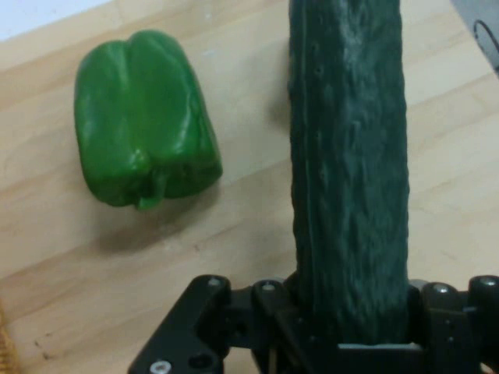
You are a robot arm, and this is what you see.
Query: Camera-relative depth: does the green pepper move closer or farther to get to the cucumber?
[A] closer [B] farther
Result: [A]
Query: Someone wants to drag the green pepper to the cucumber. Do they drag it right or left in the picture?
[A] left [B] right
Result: [B]
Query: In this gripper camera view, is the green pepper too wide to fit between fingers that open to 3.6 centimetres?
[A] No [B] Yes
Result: [B]
